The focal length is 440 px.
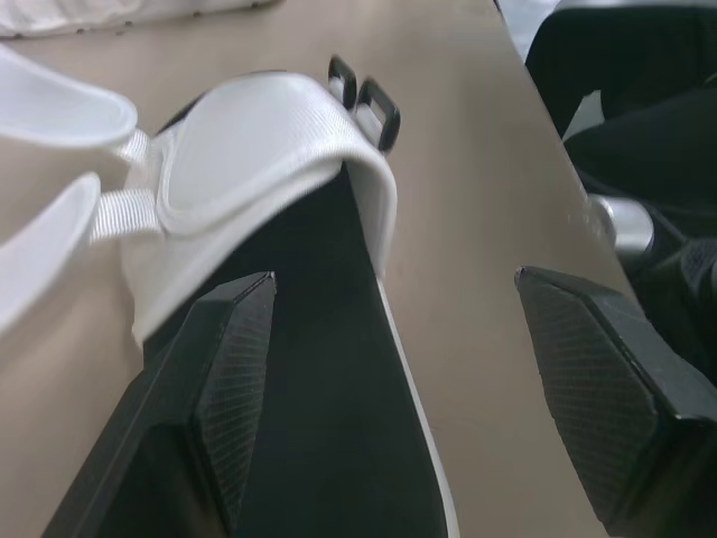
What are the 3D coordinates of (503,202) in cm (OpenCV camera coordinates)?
(7.0, -3.2, 21.7)

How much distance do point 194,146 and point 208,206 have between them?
1.50 inches

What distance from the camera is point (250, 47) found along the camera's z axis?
0.317 metres

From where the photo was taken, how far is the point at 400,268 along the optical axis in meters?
0.189

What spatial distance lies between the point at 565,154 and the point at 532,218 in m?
0.057

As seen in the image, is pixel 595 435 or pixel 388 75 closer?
pixel 595 435

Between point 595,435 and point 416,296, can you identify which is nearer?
point 595,435

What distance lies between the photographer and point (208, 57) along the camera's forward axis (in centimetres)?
30.9

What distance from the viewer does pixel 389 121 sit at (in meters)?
0.164

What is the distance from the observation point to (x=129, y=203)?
153 mm

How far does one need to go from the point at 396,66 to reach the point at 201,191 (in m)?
0.203

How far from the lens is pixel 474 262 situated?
19.3 cm

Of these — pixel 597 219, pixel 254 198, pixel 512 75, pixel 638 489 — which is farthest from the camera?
pixel 512 75

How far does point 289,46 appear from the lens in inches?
12.46

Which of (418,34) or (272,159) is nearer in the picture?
(272,159)

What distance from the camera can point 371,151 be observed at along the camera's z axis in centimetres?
14.1

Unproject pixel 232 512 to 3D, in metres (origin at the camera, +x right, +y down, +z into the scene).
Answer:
(-0.020, 0.038, 0.067)

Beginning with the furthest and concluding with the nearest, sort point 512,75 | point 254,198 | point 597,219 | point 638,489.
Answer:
point 512,75 > point 597,219 > point 254,198 > point 638,489

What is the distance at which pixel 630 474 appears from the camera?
0.062 meters

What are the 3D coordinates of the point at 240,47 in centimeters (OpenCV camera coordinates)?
(-8.7, -16.0, 31.7)

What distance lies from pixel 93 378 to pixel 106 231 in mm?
57

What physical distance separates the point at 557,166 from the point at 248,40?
237mm

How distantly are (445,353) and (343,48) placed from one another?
0.245m
